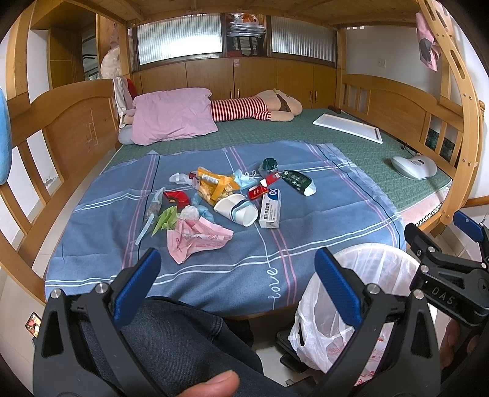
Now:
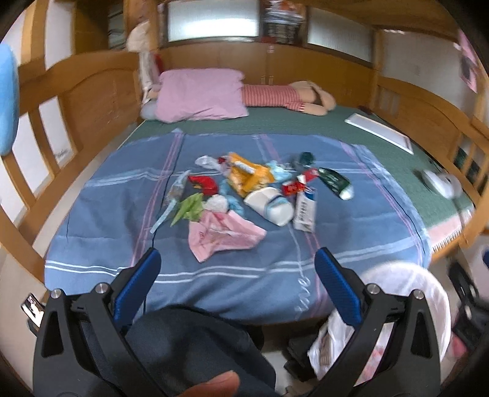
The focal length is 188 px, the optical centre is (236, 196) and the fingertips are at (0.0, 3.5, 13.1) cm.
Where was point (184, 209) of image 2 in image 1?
[162, 221]
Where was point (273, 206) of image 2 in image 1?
[238, 210]
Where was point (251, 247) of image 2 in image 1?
[221, 246]
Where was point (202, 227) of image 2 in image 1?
[177, 234]
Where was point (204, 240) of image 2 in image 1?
[180, 245]
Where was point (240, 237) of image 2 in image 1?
[210, 238]
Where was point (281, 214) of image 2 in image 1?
[246, 216]
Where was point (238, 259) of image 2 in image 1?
[211, 258]
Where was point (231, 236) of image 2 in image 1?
[202, 239]
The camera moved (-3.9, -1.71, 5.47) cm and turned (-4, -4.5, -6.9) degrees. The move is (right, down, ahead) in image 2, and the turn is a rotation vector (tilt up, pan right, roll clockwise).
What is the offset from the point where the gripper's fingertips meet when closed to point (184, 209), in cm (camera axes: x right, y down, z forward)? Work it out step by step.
In image 1: (162, 221)
Lens distortion: too large to triangulate
Depth by eye ~ 36.9 cm
Right of the camera ~ -10.5 cm
Down from the camera ~ 2.5 cm
Offset = (right, down, depth) - fingertips = (-10.5, 2.5, 36.9) - (0.0, 3.5, 13.1) = (-10.5, -1.0, 23.8) cm
If I closed now, would that point be between the fingertips? no
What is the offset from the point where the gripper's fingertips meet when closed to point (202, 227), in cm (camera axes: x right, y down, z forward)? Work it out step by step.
In image 1: (177, 234)
Lens distortion: small
With the camera's turn undone = (177, 234) rotated by (4, 4.5, 6.9) degrees = (190, 214)
Disparity in y = 214 - 227 = -13 px
Pixels from centre = 214 - 196 = 18 px
Depth = (focal length * move down - pixels from centre * move ahead) / disparity = (188 * (-1.71) - 18 * 5.47) / (-13) = (-321.48 - 98.46) / (-13) = -419.94 / (-13) = 32.3 cm
Right of the camera ~ -6.0 cm
Down from the camera ~ 5.4 cm
Offset = (right, down, depth) - fingertips = (-6.0, 5.4, 32.3) - (0.0, 3.5, 13.1) = (-6.0, 1.9, 19.2) cm
If I closed now, would that point be between the fingertips? no
